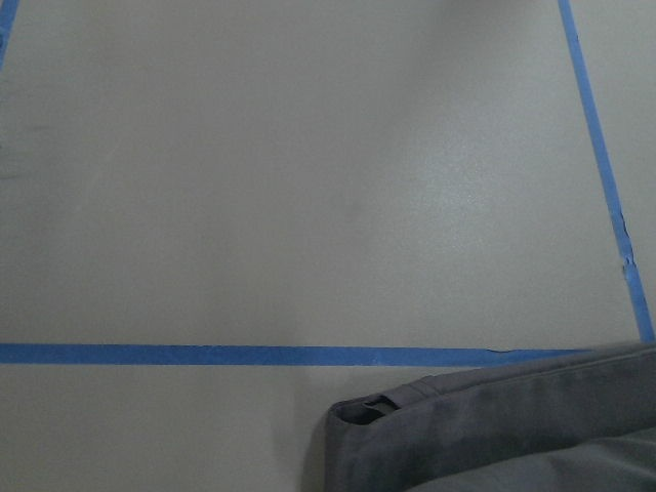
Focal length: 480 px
Depth to the surface at (461, 49), please.
(a) 17 cm (b) 35 cm (c) 8 cm
Answer: (b)
Give me the depth of the surface at (473, 448).
(a) 4 cm (b) 7 cm (c) 25 cm (d) 14 cm
Answer: (c)
what is distance between the surface at (456, 165) and the surface at (352, 241)
(a) 64 cm (b) 9 cm (c) 33 cm (d) 17 cm
Answer: (b)
Tell me which of the surface at (77, 103) and the surface at (246, 468) sits nearer to the lens.
(a) the surface at (246, 468) (b) the surface at (77, 103)
Answer: (a)
How much distance separates the camera from the surface at (456, 165)?
(a) 20 cm (b) 13 cm (c) 31 cm (d) 49 cm
Answer: (c)
